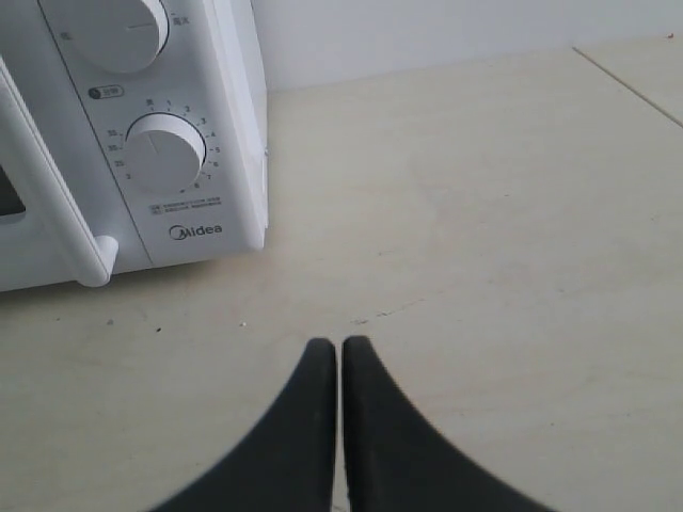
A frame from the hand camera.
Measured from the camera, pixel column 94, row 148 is 31.7 centimeters away.
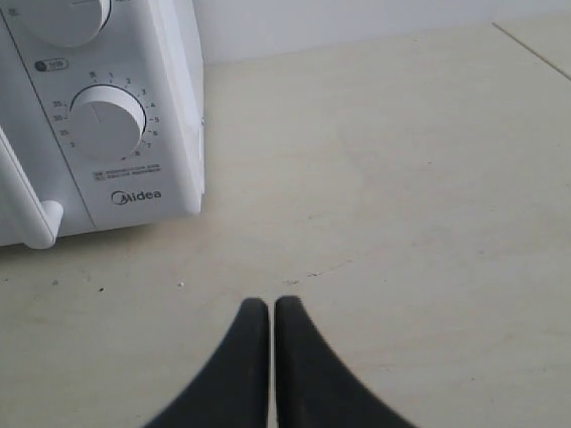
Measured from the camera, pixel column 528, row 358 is 29.1 centimeters away.
